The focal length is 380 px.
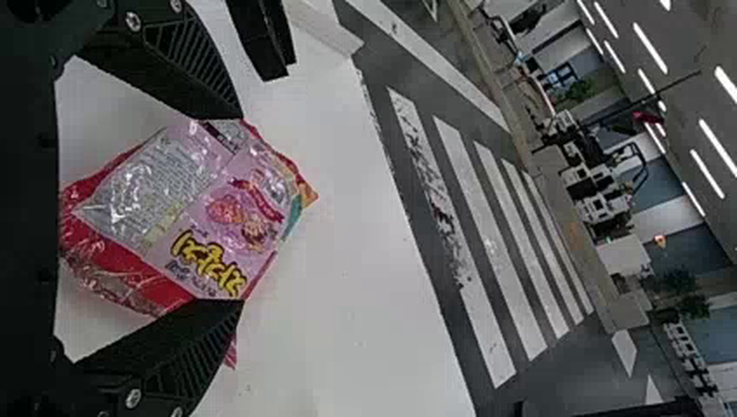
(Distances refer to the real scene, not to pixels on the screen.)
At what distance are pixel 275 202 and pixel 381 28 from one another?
3.59 meters

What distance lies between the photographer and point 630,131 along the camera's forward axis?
5705 millimetres

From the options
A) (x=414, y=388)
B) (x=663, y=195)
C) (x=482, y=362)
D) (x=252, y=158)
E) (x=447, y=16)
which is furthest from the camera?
(x=663, y=195)

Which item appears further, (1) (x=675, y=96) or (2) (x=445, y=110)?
(1) (x=675, y=96)

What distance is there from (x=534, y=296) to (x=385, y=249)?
343.6 cm

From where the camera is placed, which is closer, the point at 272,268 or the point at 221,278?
the point at 221,278

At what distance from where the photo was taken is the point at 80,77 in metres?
0.34

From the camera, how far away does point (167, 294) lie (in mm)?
280

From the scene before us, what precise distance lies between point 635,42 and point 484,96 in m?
4.91

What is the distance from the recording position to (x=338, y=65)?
0.75 m

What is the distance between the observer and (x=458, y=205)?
10.056ft

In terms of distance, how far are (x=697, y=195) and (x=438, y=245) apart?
11.91 metres

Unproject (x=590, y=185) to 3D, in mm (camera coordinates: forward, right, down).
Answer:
(8231, 4727, -479)

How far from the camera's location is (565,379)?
3247 mm

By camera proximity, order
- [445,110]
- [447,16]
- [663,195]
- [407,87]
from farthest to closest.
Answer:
1. [663,195]
2. [447,16]
3. [445,110]
4. [407,87]

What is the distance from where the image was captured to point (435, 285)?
223.4cm

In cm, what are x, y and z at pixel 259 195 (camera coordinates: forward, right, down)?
(37.4, -11.3, -1.1)

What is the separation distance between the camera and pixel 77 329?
260 mm

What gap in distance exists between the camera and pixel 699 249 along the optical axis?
11704mm

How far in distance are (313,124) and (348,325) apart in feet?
1.03

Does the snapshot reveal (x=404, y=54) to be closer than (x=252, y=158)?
No

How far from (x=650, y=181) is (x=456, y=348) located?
45.839 ft

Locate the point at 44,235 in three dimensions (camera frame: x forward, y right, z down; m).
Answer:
(0.102, -0.090, 0.008)
